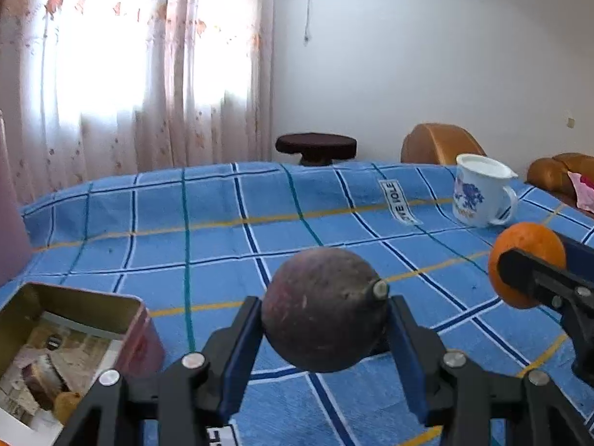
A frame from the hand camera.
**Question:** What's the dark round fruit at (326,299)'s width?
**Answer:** ~0.045 m

